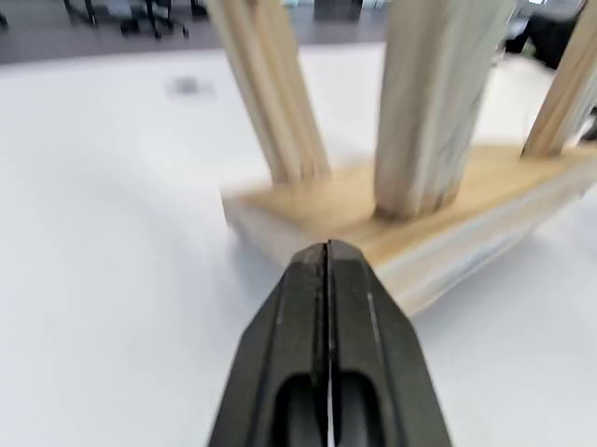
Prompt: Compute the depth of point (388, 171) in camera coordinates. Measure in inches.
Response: 5.0 inches or so.

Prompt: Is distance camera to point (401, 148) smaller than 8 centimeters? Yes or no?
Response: no

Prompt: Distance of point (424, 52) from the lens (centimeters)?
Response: Estimated at 9.7 centimeters.

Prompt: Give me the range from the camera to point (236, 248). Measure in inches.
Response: It's 7.5 inches away.

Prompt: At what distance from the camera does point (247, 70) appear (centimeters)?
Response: It's 16.4 centimeters away.

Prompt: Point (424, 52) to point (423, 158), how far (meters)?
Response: My estimate is 0.038 meters.

